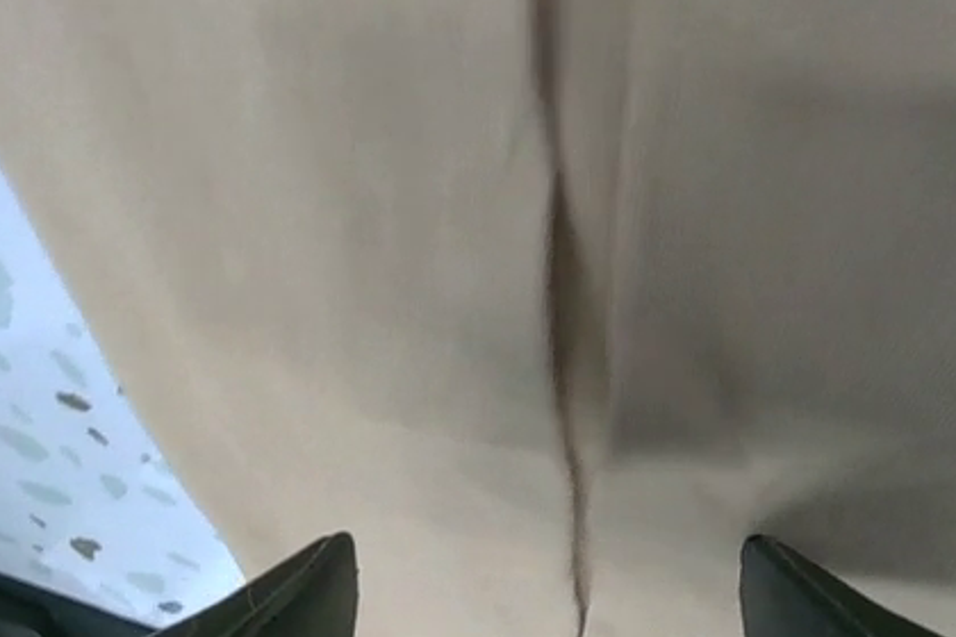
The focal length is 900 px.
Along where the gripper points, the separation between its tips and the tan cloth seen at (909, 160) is 0.008 metres.
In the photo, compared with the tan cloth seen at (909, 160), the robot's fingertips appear lower.
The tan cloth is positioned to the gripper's right.
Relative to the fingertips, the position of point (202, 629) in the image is lower.
